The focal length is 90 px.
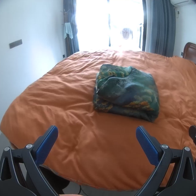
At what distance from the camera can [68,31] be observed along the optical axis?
1773mm

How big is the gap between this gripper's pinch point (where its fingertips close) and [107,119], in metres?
0.196

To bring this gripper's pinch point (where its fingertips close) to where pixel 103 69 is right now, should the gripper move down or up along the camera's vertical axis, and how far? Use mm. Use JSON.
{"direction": "up", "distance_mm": 158}

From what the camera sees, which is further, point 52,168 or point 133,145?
point 133,145

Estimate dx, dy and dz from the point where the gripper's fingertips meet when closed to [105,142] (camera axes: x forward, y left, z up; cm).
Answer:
(11.6, -2.3, -9.1)

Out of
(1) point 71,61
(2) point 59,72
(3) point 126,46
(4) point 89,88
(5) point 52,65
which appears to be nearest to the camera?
(4) point 89,88

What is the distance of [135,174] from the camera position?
168 millimetres

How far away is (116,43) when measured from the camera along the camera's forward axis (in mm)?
2450

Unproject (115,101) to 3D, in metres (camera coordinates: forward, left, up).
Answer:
(0.288, -0.053, -0.010)

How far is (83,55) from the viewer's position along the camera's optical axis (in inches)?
40.61

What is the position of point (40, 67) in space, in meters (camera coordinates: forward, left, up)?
(1.561, 1.157, 0.615)

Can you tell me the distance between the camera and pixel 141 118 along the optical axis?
0.314 metres

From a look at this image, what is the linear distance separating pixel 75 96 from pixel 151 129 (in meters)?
0.342

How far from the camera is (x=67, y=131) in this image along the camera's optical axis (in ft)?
0.888

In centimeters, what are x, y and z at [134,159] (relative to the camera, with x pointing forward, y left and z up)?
(20.3, -10.1, -17.0)

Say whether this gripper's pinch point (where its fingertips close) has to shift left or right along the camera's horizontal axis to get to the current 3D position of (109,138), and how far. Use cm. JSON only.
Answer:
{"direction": "right", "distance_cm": 3.5}

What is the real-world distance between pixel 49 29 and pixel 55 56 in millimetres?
714

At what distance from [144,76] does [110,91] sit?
0.216 m

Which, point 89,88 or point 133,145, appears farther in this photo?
point 89,88

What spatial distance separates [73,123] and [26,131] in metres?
0.194

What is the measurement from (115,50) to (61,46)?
5.368 feet

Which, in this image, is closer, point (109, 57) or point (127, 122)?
point (127, 122)

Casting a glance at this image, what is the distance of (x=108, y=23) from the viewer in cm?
194.1

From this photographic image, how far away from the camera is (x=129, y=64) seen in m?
0.768

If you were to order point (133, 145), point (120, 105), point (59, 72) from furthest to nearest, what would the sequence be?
1. point (59, 72)
2. point (120, 105)
3. point (133, 145)

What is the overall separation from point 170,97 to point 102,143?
466 mm

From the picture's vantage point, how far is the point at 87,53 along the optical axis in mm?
1074
